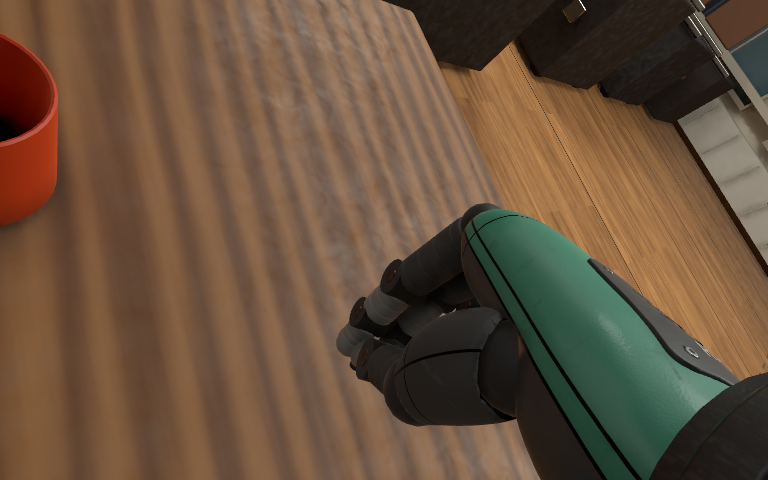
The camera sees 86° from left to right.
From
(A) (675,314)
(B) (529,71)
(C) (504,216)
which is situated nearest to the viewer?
(C) (504,216)

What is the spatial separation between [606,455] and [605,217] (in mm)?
3133

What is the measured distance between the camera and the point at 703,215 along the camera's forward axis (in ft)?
14.54

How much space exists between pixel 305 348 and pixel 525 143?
248.8 cm

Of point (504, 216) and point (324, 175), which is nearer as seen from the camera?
point (504, 216)

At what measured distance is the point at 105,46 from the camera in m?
0.39

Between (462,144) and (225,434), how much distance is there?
0.55m

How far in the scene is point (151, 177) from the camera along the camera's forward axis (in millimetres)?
362

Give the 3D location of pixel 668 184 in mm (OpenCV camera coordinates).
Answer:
(2856, -557, 4127)

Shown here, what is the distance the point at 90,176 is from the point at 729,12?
19.037ft

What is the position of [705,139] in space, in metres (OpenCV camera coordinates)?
(3.989, -1.247, 5.103)

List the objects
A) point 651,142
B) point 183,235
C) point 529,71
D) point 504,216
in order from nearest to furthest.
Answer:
point 504,216 < point 183,235 < point 529,71 < point 651,142

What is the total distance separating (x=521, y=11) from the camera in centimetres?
209.6

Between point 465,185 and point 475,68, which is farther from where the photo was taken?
point 475,68

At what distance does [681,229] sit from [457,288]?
14.642 ft

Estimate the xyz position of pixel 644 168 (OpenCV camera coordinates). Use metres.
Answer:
(2.450, -0.673, 3.868)

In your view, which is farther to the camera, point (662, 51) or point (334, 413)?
point (662, 51)

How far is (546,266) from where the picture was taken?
10.0 cm

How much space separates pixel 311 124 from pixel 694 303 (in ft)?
11.97

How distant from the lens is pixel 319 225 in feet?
1.47

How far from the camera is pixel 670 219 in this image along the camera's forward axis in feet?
12.05

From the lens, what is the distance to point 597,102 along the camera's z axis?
387.5 centimetres

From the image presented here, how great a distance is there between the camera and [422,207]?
56.3 centimetres
